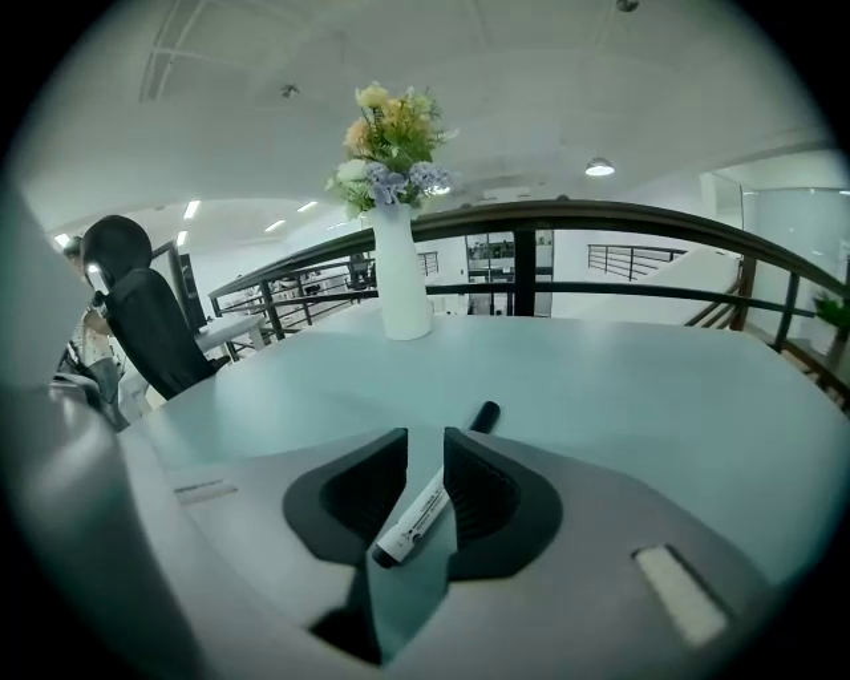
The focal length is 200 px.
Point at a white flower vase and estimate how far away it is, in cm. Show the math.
Position in the image: (405, 306)
Edge pixels: (376, 276), (420, 268)
Size in the image = sqrt((420 - 376)^2 + (276 - 268)^2) = 45 px
True size ≈ 8.0 cm
Depth = focal length * true size / size in the image = 200 * 8.0 / 45 = 35.6 cm
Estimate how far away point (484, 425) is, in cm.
15.8
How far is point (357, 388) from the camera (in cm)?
24.6
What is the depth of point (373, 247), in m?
0.679
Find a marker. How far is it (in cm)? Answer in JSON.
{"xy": [426, 510], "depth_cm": 9.6}
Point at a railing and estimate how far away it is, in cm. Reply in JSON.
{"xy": [579, 215], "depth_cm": 41.3}
